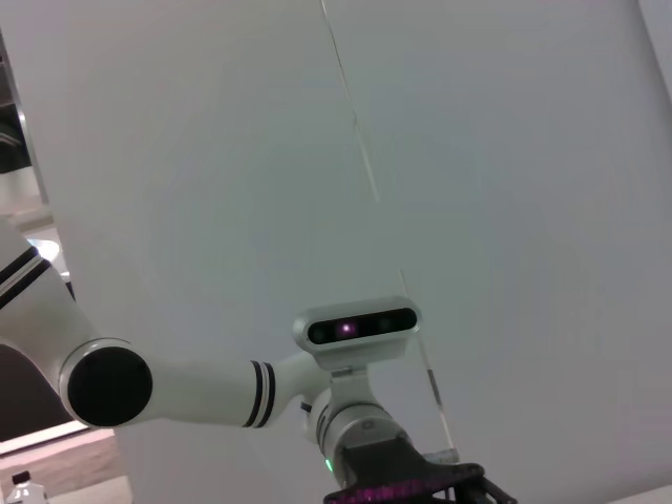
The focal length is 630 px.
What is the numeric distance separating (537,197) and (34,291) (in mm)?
564

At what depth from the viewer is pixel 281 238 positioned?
2.542 ft

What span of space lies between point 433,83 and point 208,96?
0.28 metres

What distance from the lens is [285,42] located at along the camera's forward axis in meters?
0.78

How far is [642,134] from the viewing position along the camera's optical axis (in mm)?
782

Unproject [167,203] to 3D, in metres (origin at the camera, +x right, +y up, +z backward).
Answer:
(-0.213, 0.061, -0.773)

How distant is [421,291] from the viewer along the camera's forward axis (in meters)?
0.78

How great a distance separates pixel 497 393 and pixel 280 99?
44.5cm

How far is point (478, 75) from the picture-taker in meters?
0.78

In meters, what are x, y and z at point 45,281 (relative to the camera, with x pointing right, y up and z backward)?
(-0.226, -0.022, -0.487)

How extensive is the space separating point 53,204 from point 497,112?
54.8cm

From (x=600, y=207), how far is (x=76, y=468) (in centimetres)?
212.5

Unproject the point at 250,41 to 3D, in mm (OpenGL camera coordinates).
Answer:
(-114, 260, -783)

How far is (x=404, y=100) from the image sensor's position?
78.1 cm

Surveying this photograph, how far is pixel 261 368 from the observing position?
0.56 metres

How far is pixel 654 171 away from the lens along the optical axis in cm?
78.1

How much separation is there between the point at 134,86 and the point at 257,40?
159mm

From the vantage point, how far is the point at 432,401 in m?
0.77
